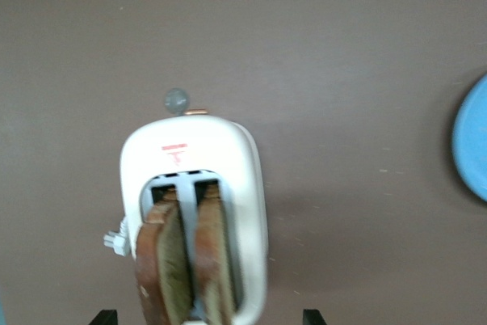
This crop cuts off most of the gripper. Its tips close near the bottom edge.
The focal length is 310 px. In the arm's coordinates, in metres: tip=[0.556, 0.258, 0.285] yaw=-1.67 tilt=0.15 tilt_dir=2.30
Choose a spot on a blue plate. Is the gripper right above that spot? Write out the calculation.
Blue plate: at (469, 133)
Where the gripper would land: (227, 260)
Gap right in the image ≈ 0.293 m
Gap up in the image ≈ 0.088 m
Image right, in the arm's axes = (cos(yaw), sin(yaw)) = (cos(-1.67), sin(-1.67)) = (-0.099, -0.995)
Image up, in the arm's axes = (-sin(yaw), cos(yaw)) = (0.995, -0.099)
Move = gap right × image right + gap up × image up = 0.293 × (-0.099, -0.995) + 0.088 × (0.995, -0.099) = (0.059, -0.300) m
Goal = tip + move = (0.556, 0.258) + (0.059, -0.300) = (0.615, -0.042) m
Distance to move = √(0.059² + (-0.300)²) = 0.306 m
Lined up (within 0.02 m)? 0.306 ≥ 0.02, so no
